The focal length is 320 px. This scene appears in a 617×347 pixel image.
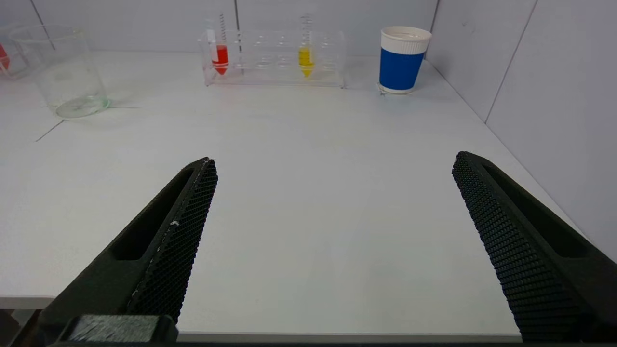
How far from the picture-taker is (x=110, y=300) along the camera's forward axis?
0.216 feet

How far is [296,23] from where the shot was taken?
2.093 feet

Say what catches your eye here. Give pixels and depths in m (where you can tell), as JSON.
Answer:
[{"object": "empty glass beaker", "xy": [62, 73]}, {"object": "red tube", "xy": [220, 57], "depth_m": 0.519}, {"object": "yellow tube", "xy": [305, 58], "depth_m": 0.517}]

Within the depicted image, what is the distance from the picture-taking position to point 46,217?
0.948 ft

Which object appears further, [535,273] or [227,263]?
[227,263]

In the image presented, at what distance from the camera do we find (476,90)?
1.570 feet

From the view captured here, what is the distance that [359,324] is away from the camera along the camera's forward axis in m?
0.217

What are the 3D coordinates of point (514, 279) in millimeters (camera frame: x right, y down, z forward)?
(57, 29, 87)

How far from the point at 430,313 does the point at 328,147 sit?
0.744 feet

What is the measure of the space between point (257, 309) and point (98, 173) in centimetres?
24.8

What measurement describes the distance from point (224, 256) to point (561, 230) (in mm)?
230

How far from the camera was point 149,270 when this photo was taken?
74 mm

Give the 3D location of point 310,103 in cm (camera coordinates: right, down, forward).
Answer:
(0.0, -11.5, 48.9)

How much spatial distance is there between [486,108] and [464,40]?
0.141 m

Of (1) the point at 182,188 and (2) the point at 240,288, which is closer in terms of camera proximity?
(1) the point at 182,188

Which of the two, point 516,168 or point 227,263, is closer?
point 227,263

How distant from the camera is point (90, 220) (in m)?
0.287

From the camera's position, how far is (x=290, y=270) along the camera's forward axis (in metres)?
0.251
